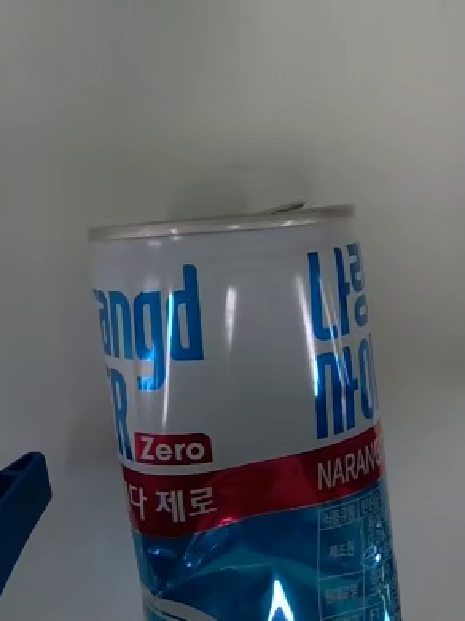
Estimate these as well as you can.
Camera-to-point <418, 413> range? Use a full sentence. Measured from the camera, point <418, 413> is 16.3 cm away.
Can you tell how far the can seen at <249, 492> is from the camera? Use a full sentence. The z-distance from the camera to the can seen at <249, 492> is 10.8 cm.
Tell me if point <21, 309> is farther away than point <207, 374>. yep
Give me the direct distance from point <207, 374> to point <395, 484>. Use a full sentence. The 3D distance between point <207, 374> and point <395, 484> comes to 8.5 cm.
Compare the depth of point <395, 484> and point <175, 596>; which is closer to the camera? Use a full sentence. Comparing point <395, 484> and point <175, 596>, the smaller distance from the camera belongs to point <175, 596>.
What's the length of the vector from point <102, 209> to point <21, 309>? Use a full sentence. The distance separating point <102, 209> and point <21, 309> is roughly 2.9 cm.
What's the straight distance from point <418, 413> over to the can seen at <249, 492>? Use a full sentence. Point <418, 413> and the can seen at <249, 492> are 7.2 cm apart.
I'm wondering how far point <117, 570> is from point <175, 596>. Use a full sentence. distance from point <175, 596> to point <117, 570> is roughly 5.1 cm
